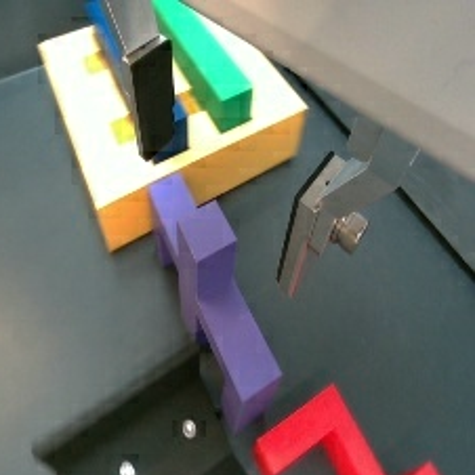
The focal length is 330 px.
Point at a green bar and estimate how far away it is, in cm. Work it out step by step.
Location: (221, 89)
Opposite edges: (185, 70), (221, 48)
Size in pixels = √((221 − 185)² + (70 − 48)²) = 42 px
Physical size ≈ 4.2 cm
Distance from the camera = focal length × physical size ÷ size in pixels = 330 × 4.2 ÷ 42 = 33.0 cm
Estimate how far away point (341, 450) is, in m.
0.23
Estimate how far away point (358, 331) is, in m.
0.30
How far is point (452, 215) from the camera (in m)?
0.33
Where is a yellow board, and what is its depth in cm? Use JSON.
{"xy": [95, 112], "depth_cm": 34.1}
